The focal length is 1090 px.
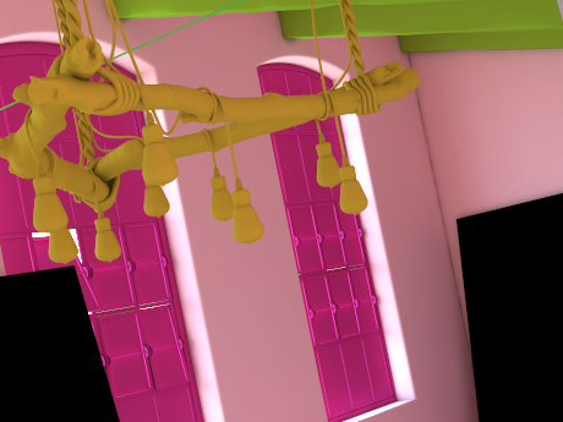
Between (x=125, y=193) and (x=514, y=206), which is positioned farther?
(x=514, y=206)

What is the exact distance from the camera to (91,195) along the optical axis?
448cm

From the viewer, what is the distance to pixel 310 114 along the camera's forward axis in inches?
152

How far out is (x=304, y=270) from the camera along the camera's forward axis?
880 cm

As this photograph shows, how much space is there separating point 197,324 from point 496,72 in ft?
12.8

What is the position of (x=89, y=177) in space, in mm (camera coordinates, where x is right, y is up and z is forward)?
(-746, 128, 4376)

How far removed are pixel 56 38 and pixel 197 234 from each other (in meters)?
1.60

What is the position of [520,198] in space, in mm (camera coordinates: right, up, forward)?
(2158, 113, 9652)

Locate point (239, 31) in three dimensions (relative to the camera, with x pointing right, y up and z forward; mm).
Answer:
(-316, 1383, 8491)

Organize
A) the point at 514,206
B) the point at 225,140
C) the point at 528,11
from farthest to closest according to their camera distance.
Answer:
the point at 514,206
the point at 528,11
the point at 225,140

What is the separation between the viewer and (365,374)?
30.0 feet

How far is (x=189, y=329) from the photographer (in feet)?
25.2

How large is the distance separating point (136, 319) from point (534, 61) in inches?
171

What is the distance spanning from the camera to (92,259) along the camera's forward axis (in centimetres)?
722

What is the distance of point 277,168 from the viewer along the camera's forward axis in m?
8.85

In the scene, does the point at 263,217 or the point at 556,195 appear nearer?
the point at 263,217

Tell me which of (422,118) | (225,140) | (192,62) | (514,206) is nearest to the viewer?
(225,140)

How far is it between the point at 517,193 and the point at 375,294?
159cm

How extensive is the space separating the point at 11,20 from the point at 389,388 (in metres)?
4.49

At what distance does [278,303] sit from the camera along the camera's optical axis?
26.8ft

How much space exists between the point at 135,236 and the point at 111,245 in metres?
3.15

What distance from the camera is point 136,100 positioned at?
316cm
